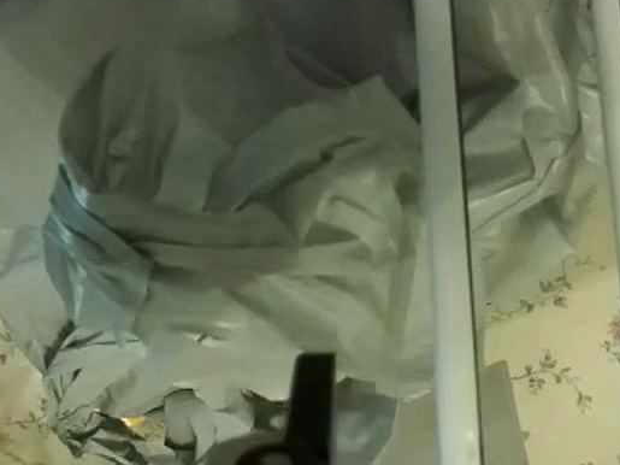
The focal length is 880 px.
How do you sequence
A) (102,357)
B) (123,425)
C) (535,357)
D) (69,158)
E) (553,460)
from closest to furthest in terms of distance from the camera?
1. (69,158)
2. (102,357)
3. (123,425)
4. (535,357)
5. (553,460)

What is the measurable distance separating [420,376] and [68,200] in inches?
5.77

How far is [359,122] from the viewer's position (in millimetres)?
243

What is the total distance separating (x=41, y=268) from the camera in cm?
38.6

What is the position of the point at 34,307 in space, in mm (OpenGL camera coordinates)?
(-124, -35, -407)

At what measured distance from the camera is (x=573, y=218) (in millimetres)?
363

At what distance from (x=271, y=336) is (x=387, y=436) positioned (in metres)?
0.12

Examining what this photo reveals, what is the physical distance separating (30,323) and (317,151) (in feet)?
0.78

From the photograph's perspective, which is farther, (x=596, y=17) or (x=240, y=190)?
(x=596, y=17)

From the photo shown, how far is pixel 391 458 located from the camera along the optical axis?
0.41m

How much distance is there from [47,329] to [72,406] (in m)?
0.04

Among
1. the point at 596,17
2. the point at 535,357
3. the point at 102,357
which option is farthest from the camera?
the point at 535,357

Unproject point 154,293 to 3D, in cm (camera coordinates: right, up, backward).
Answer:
(-3.6, -1.5, -21.1)

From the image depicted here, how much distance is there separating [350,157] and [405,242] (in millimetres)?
39

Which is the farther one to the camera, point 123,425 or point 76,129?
point 123,425

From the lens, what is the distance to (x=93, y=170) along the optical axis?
22.1 cm

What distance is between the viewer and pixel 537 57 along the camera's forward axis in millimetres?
306

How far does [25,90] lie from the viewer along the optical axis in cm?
34.7

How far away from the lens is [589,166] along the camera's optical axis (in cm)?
34.5

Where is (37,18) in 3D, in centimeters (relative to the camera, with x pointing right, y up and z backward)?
(-9.7, 7.6, -32.9)

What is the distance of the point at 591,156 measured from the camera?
13.43 inches

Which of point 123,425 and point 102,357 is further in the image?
point 123,425

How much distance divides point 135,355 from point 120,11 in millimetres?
150
